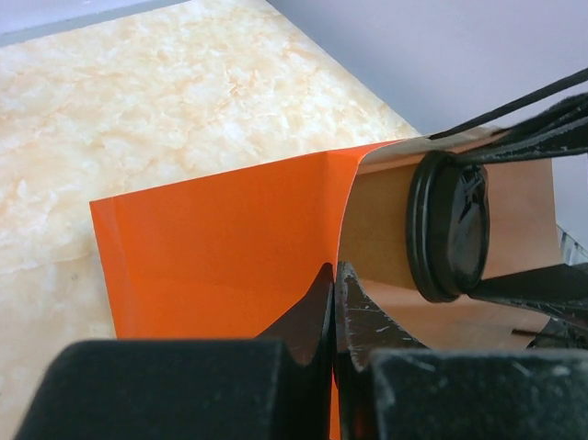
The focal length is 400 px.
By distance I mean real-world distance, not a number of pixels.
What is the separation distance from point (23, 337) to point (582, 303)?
1.290 feet

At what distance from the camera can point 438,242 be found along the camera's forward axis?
0.659ft

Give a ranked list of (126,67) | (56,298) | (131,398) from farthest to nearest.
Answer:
(126,67)
(56,298)
(131,398)

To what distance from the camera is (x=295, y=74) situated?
2.138 feet

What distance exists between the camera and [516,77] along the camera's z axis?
0.62 metres

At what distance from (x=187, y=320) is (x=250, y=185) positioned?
84mm

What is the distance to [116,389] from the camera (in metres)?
0.03

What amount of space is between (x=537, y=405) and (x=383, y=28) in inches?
30.55

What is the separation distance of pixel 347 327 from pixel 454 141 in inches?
6.29

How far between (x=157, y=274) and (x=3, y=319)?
19.4cm

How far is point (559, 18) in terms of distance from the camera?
544mm

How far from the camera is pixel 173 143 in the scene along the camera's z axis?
0.49 m

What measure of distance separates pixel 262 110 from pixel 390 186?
1.357ft

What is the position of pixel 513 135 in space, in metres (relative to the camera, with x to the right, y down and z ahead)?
(0.114, -0.044, 0.195)

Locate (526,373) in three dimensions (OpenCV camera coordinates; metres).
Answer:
(0.019, 0.012, 0.030)

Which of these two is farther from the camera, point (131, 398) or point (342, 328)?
point (342, 328)

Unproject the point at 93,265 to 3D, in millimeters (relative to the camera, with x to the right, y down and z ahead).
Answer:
(-183, 42, 385)

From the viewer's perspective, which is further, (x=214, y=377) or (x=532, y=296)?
(x=532, y=296)

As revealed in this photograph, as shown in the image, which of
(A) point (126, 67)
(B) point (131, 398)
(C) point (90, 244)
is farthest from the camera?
(A) point (126, 67)

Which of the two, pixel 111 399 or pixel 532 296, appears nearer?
pixel 111 399

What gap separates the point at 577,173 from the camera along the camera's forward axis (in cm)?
64.4

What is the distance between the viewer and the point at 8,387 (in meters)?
0.32

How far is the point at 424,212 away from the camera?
0.20 m
